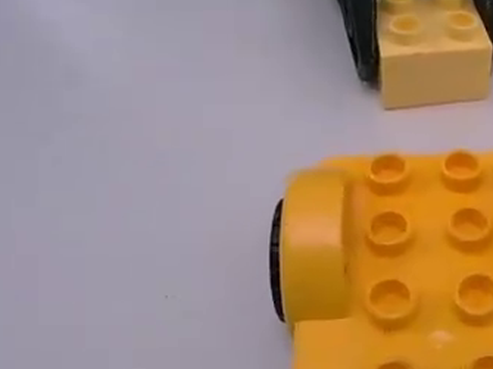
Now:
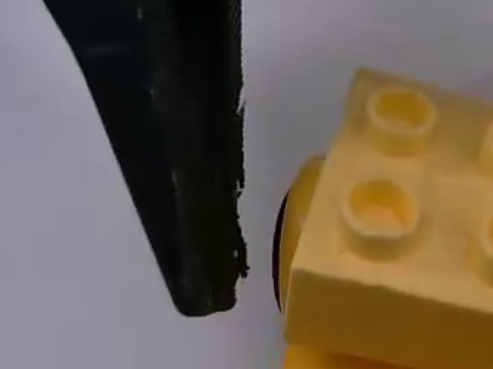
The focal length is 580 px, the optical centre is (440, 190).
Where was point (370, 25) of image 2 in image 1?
hidden
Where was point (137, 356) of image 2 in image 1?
[195, 284]
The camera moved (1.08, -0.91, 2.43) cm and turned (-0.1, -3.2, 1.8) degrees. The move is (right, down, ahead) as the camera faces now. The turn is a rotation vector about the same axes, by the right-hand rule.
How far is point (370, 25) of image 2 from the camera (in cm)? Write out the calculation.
In image 1: hidden, so can't triangulate
Estimated depth ≈ 18.3 cm
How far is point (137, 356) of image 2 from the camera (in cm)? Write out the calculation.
In image 1: (195, 284)
Lens distortion: small
With the camera's turn undone = (195, 284) rotated by (0.1, 3.2, -1.8) degrees = (235, 288)
Parallax in x = 235 - 137 = 98 px
Pixels from centre = 235 - 440 = -205 px
Depth = (focal length · move right - pixels from centre · move ahead) / parallax = (580 · 1.08 - (-205) · 2.43) / 98 = (626.4 - (-498.15)) / 98 = 1124.55 / 98 = 11.5 cm
